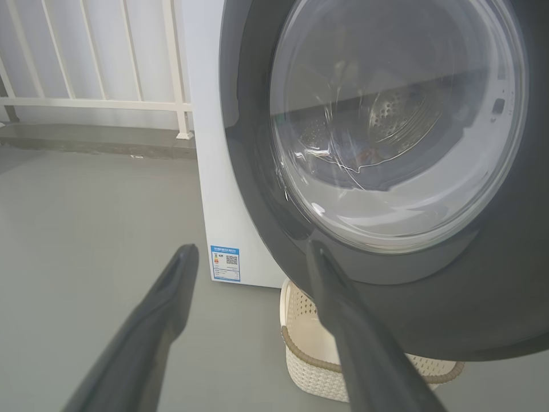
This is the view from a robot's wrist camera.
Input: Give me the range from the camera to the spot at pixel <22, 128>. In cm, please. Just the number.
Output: 144.0
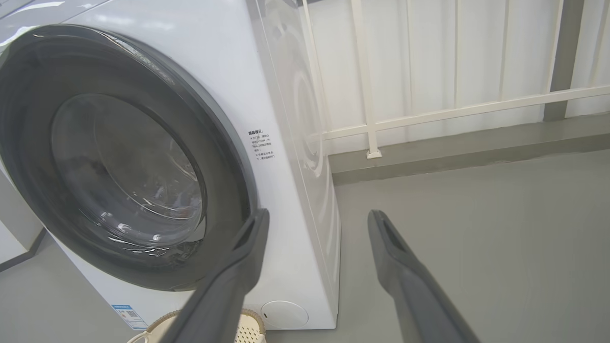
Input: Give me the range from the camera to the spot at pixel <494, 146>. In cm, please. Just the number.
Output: 109.3
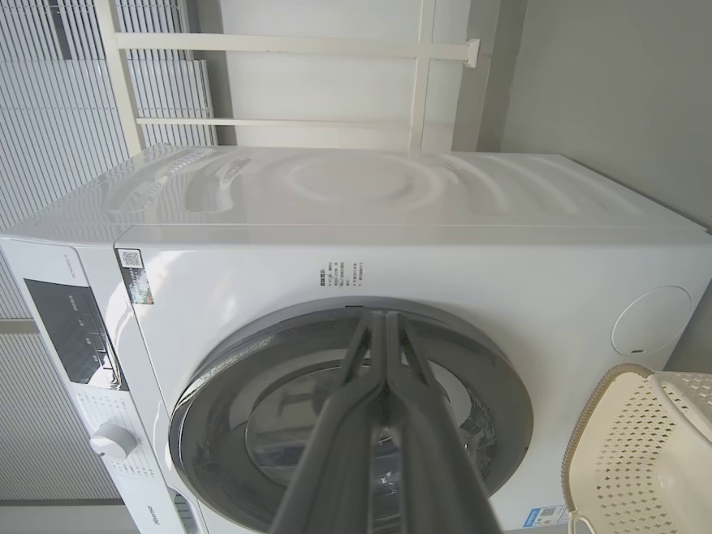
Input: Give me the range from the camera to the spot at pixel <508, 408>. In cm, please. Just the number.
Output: 48.6
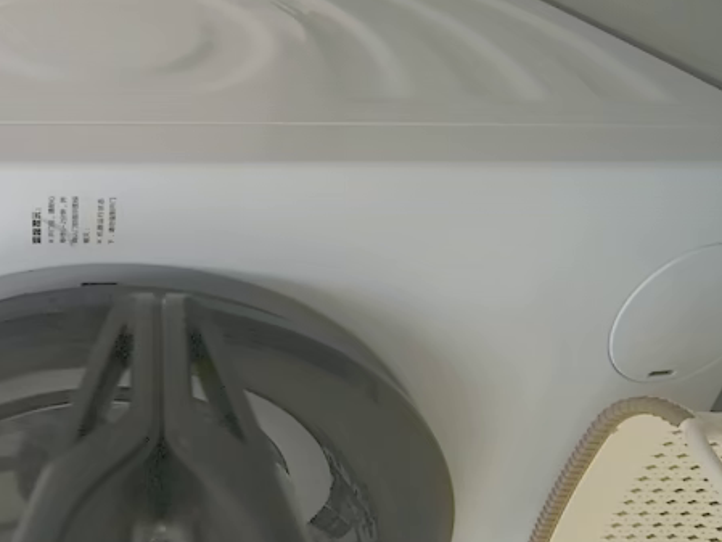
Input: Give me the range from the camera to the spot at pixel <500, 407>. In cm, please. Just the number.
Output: 56.9
